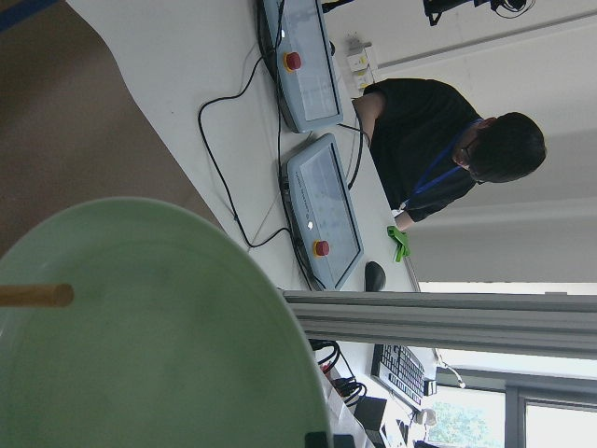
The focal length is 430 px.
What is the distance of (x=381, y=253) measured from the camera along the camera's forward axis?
49.15 inches

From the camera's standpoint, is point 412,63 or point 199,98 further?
point 412,63

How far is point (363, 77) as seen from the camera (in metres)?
2.366

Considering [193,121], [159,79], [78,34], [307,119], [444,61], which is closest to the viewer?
[78,34]

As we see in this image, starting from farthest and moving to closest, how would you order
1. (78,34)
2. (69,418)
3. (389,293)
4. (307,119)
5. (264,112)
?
(307,119), (264,112), (389,293), (78,34), (69,418)

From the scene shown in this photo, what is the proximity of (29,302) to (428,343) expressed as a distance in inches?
15.52

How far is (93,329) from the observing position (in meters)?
0.207

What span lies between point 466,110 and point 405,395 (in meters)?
0.921

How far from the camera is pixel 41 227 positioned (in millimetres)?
191

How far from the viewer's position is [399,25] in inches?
82.83

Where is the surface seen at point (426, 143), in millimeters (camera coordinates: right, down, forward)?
(423, -276, 1436)

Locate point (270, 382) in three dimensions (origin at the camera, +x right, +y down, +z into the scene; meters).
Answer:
(-0.013, 0.073, 0.203)

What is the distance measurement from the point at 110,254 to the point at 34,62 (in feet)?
0.649

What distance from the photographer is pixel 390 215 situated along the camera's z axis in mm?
1350

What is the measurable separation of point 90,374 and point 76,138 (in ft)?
0.680

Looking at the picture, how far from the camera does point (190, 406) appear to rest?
20.2 cm

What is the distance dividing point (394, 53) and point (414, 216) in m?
1.027

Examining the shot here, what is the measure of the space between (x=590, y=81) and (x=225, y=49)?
2.061m

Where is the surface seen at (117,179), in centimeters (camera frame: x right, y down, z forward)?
(-15.5, -4.0, 37.1)

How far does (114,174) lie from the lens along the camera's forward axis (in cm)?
36.8

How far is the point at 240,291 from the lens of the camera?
0.206 meters

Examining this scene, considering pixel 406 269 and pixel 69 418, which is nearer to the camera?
pixel 69 418

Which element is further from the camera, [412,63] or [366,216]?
[412,63]
